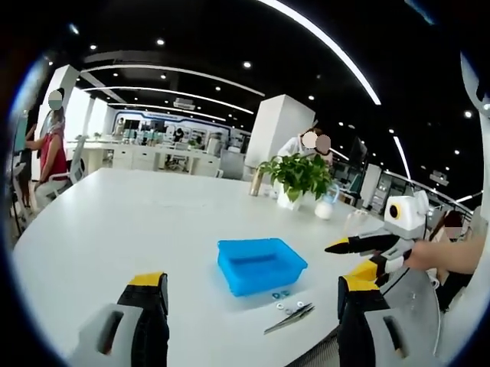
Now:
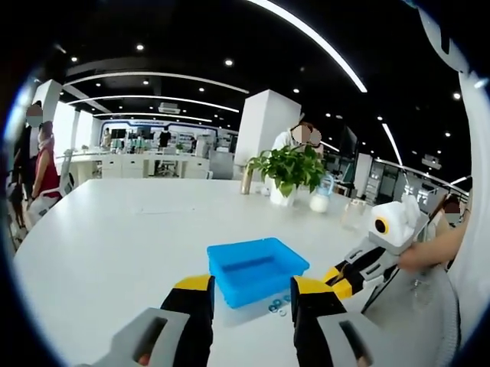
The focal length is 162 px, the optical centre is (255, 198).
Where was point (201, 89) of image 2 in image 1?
[218, 88]
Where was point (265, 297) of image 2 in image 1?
[265, 290]
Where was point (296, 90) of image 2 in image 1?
[311, 97]
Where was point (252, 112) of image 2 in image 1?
[266, 114]
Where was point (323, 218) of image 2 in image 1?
[326, 224]
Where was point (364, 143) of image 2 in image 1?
[374, 154]
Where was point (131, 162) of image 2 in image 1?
[143, 154]
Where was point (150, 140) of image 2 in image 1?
[163, 133]
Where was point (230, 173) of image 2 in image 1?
[239, 174]
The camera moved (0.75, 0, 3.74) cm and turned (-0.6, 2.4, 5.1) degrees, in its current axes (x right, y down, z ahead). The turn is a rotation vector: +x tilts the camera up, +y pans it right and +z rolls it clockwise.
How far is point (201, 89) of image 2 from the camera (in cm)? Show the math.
Match in image 1: (218, 88)
Lens distortion: too large to triangulate
Depth by eye ≈ 328.6 cm
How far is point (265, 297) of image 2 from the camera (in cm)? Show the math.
Match in image 1: (265, 290)
Lens distortion: too large to triangulate
Depth by eye ≈ 25.3 cm
